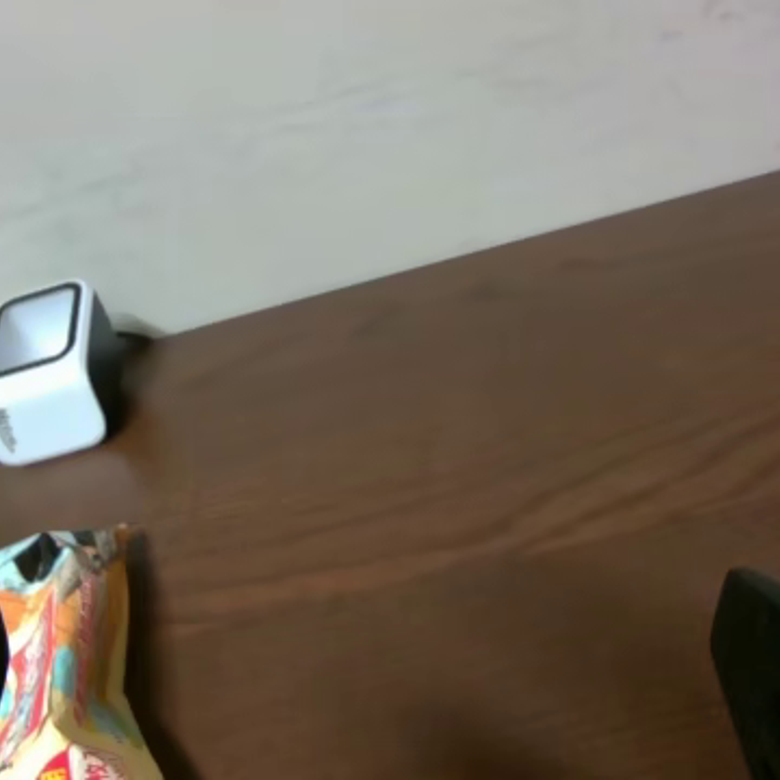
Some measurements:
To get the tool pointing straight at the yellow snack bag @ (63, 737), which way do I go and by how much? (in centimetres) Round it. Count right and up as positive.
-9, -13
